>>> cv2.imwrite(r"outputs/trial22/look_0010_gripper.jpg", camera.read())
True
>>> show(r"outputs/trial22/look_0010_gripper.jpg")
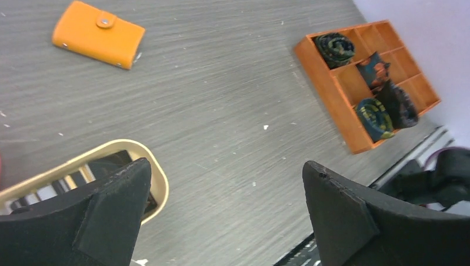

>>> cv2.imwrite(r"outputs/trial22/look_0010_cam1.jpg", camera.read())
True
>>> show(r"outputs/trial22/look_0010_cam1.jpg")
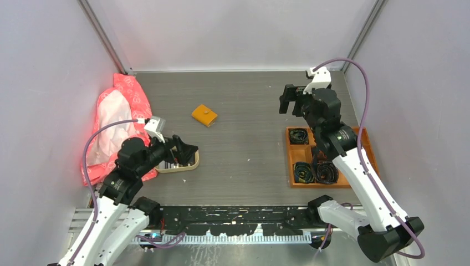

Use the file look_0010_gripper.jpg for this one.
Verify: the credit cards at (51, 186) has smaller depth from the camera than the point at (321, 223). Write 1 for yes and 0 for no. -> 0
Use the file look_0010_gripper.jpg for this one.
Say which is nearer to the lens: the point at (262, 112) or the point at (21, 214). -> The point at (21, 214) is closest.
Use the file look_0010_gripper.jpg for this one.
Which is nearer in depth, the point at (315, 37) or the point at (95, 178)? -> Pretty sure it's the point at (95, 178).
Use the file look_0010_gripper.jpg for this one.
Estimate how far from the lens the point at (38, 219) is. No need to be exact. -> Roughly 0.06m.
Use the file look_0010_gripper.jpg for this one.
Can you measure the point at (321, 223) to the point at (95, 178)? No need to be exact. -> About 0.27m apart.
